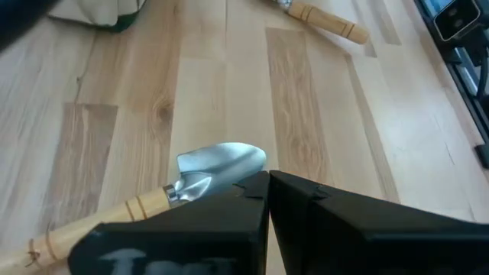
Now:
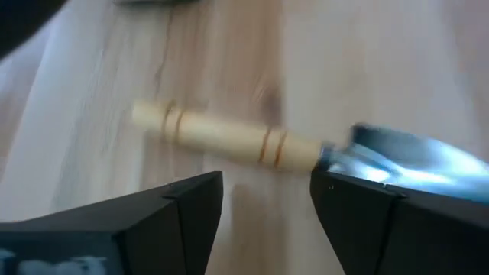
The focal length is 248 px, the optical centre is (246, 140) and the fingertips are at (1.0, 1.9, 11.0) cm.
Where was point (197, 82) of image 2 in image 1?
[111, 92]
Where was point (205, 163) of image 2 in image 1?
[109, 157]
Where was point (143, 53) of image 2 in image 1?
[67, 62]
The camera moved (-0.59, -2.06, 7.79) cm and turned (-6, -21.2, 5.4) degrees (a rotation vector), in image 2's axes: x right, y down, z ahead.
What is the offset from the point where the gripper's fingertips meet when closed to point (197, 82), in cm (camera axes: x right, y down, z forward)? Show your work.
Same point in image 1: (111, 92)
Lens distortion: small, but there's too little parallax to triangulate reliably
Depth by eye ≈ 14.9 cm
Right of the camera = (x - centre x) × depth / focal length = (197 - 246) × 14.9 / 248 = -2.9 cm
Down from the camera = (y - centre y) × depth / focal length = (82 - 140) × 14.9 / 248 = -3.5 cm
Offset = (right, down, depth) - fingertips = (-2.9, -3.5, 14.9) - (1.0, 1.9, 11.0) = (-3.9, -5.4, 3.9) cm
Between the fingers? no
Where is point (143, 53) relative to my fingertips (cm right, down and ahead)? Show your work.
Same point in image 1: (67, 62)
Lens distortion: small, but there's too little parallax to triangulate reliably
Depth by eye ≈ 16.4 cm
Right of the camera = (x - centre x) × depth / focal length = (143 - 246) × 16.4 / 248 = -6.8 cm
Down from the camera = (y - centre y) × depth / focal length = (53 - 140) × 16.4 / 248 = -5.8 cm
Offset = (right, down, depth) - fingertips = (-6.8, -5.8, 16.4) - (1.0, 1.9, 11.0) = (-7.8, -7.7, 5.4) cm
Between the fingers? no
